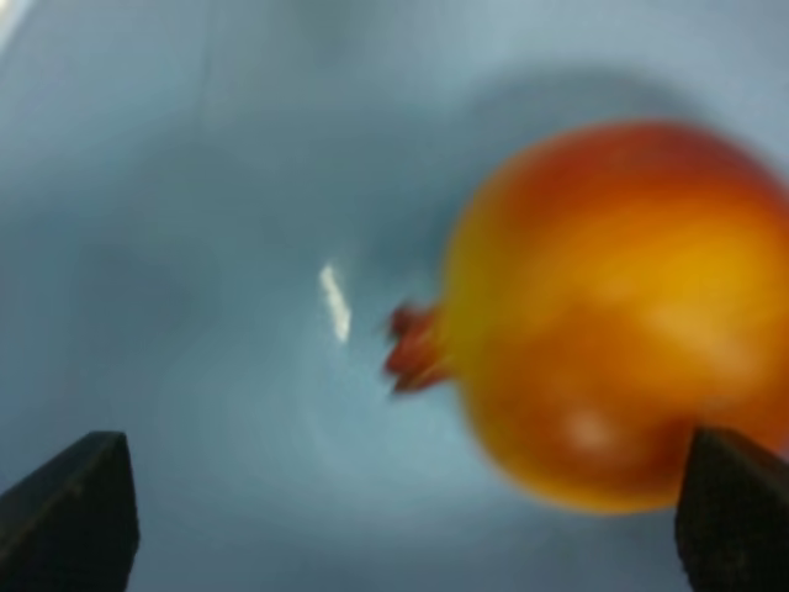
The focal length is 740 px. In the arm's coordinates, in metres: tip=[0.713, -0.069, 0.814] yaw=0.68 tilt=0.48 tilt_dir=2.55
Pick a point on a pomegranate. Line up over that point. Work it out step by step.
Pomegranate: at (617, 321)
Where the gripper would land: (454, 432)
Offset right in the image ≈ 0.033 m
Offset up in the image ≈ 0.027 m
Image right, in the arm's axes = (cos(yaw), sin(yaw)) = (cos(0.68), sin(0.68)) = (0.778, 0.629)
Image up, in the arm's axes = (-sin(yaw), cos(yaw)) = (-0.629, 0.778)
Move = offset right × image right + offset up × image up = 0.033 × (0.778, 0.629) + 0.027 × (-0.629, 0.778) = (0.009, 0.042) m
New position = tip + move = (0.713, -0.069) + (0.009, 0.042) = (0.722, -0.027) m
Length of the move = √(0.009² + 0.042²) = 0.043 m
Lined up already (within 0.02 m)? 0.043 ≥ 0.02, so no
